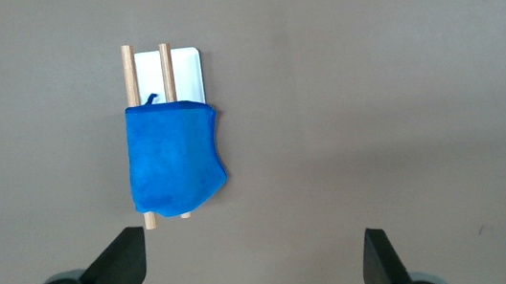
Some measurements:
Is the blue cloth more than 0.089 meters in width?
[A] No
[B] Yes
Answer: [B]
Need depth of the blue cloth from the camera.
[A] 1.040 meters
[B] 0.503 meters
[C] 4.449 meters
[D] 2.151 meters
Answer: [B]
